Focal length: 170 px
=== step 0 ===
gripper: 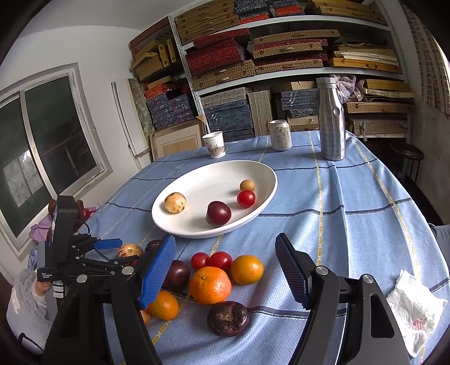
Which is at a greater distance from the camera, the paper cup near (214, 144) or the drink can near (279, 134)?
the paper cup
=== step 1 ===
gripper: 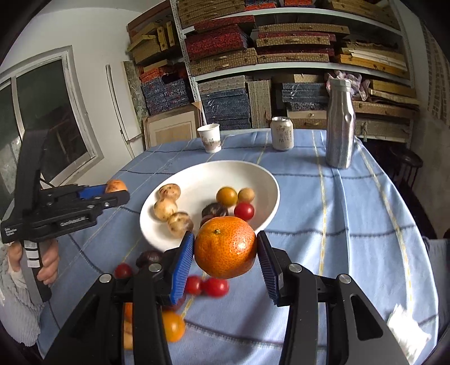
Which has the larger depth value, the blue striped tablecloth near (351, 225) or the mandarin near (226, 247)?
the blue striped tablecloth
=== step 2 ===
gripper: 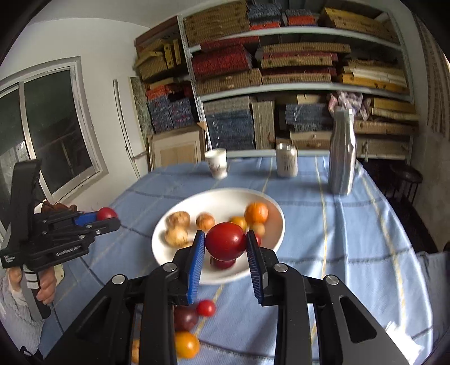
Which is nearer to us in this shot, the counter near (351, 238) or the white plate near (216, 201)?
the counter
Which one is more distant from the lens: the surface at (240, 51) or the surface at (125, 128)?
the surface at (125, 128)
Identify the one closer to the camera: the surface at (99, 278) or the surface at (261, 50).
the surface at (99, 278)
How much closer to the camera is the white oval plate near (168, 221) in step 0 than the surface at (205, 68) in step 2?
74.0 cm
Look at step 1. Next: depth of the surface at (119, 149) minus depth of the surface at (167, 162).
78.2 cm
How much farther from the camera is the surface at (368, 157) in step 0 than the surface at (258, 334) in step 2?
15.6 cm
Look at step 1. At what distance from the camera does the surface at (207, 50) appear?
93.2 cm
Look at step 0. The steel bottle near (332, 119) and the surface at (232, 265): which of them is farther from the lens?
the steel bottle near (332, 119)
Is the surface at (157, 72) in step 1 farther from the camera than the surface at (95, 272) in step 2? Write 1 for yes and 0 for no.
1
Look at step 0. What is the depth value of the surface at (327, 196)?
27.3 cm
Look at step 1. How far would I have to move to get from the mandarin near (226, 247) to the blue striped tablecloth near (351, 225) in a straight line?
23.4 cm
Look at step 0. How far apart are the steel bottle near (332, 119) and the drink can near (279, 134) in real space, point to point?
17.4 cm
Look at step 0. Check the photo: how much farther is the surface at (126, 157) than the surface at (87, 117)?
39.0 cm
